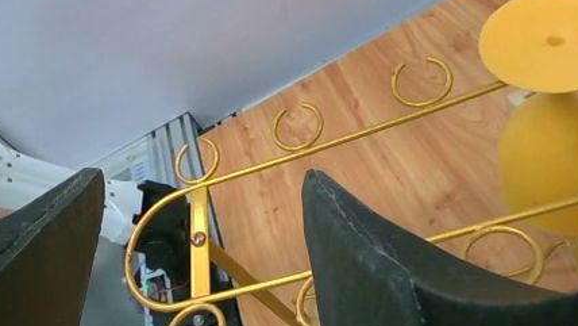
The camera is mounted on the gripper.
side shift to align with the thin yellow foot disc: Right 186 mm.
the thin yellow foot disc offset from the jaw tips along pointing direction: 129 mm.
